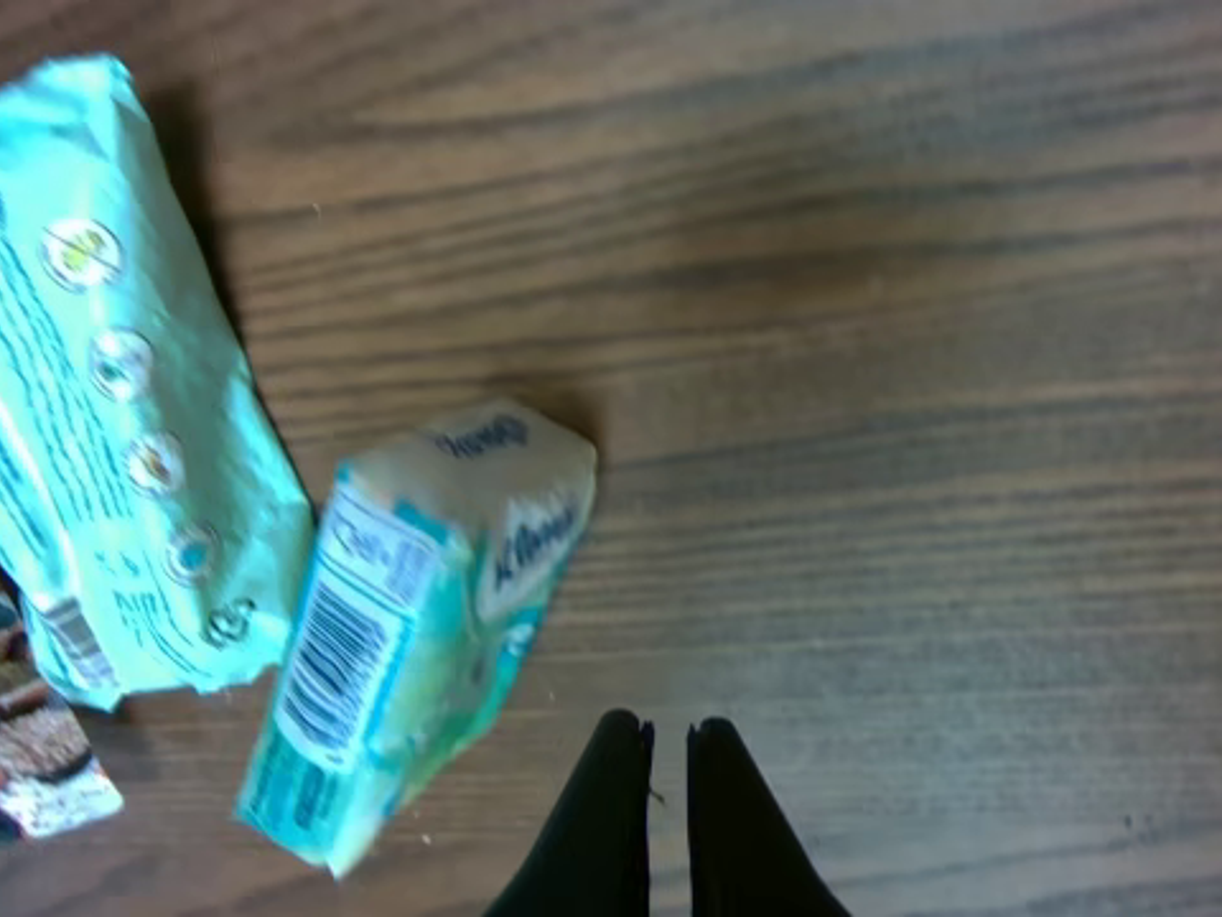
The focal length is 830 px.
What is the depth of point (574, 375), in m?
0.160
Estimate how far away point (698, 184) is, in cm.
14.6
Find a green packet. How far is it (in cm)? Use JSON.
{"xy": [454, 520], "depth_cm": 11.5}
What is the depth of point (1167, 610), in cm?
15.3
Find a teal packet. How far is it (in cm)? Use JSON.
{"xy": [75, 408], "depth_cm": 15.0}
